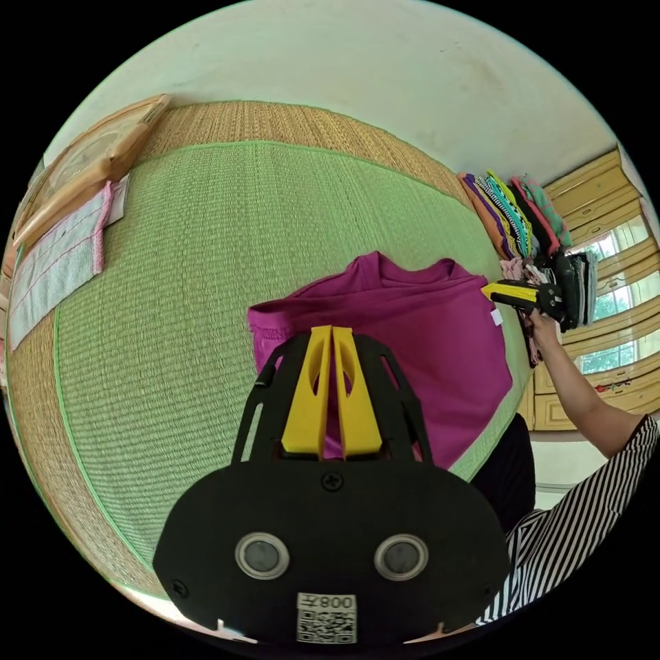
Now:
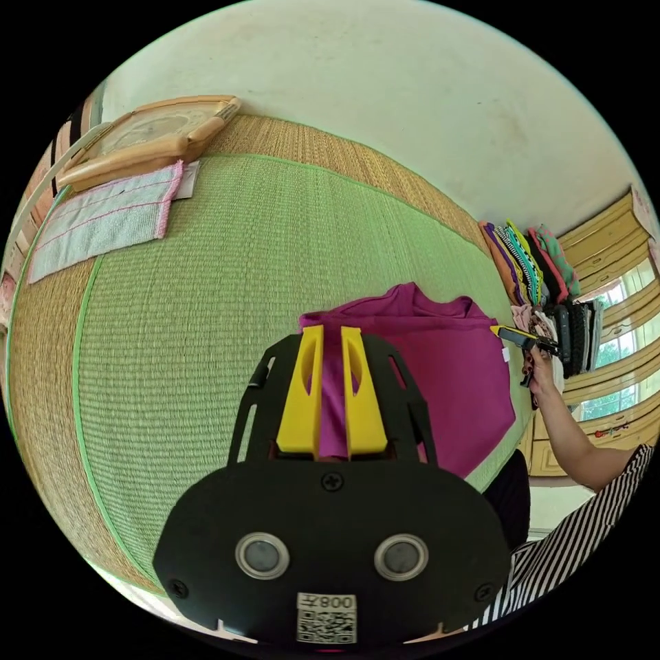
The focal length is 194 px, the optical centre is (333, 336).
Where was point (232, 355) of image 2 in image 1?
[184, 378]
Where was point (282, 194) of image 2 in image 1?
[216, 182]
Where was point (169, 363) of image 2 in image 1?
[132, 398]
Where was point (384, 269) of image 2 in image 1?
[344, 243]
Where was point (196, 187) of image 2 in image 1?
[127, 203]
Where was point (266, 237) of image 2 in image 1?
[200, 238]
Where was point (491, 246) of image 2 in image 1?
[473, 198]
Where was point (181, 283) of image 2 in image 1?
[124, 314]
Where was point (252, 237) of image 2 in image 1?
[185, 242]
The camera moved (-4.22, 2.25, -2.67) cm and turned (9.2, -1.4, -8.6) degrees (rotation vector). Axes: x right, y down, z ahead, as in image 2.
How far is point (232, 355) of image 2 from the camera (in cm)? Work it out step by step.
In image 1: (184, 378)
Lens distortion: too large to triangulate
Depth by eye ≈ 16.3 cm
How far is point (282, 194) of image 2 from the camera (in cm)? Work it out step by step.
In image 1: (216, 182)
Lens distortion: too large to triangulate
Depth by eye ≈ 23.7 cm
